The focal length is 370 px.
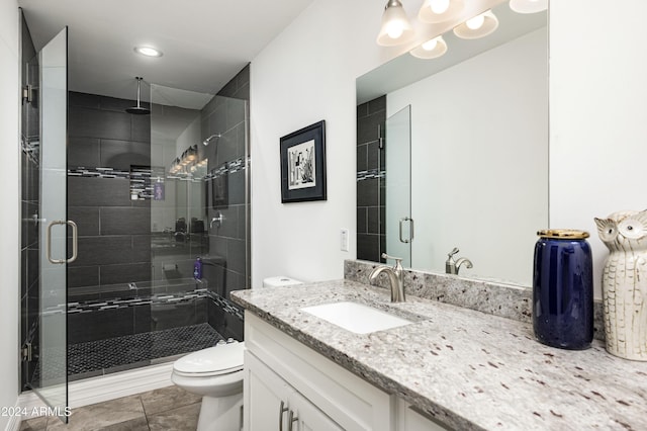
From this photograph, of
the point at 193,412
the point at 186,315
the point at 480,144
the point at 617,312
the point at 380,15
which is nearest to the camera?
the point at 617,312

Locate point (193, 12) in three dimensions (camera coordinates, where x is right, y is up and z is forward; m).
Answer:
(-0.79, 1.22, 2.24)

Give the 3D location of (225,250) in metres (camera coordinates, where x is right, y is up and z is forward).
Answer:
(-0.79, -0.28, 3.02)

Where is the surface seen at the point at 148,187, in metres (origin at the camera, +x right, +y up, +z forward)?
(-1.82, 0.29, 3.86)

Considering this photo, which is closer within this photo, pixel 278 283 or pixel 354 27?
pixel 354 27

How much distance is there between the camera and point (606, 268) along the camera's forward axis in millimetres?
845

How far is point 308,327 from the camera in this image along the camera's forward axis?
104 cm

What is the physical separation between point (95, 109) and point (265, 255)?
7.94 ft

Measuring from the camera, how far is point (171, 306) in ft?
9.80

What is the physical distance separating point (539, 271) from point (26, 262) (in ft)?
8.88

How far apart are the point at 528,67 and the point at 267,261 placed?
2.09 metres

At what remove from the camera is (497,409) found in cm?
59

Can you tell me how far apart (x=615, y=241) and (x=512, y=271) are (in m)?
0.36

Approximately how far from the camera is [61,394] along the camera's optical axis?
6.83 feet

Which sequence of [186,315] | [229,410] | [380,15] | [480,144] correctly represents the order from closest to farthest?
[480,144], [380,15], [229,410], [186,315]

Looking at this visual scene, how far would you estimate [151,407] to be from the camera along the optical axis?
243 centimetres

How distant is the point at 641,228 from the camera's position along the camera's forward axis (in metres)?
0.79

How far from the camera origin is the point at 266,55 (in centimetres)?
272

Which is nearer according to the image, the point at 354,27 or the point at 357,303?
the point at 357,303

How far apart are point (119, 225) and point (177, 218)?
114 centimetres

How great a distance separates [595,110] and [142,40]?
2744 millimetres

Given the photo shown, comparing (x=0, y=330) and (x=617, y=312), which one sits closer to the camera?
(x=617, y=312)

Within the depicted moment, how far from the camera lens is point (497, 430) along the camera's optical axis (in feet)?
1.75
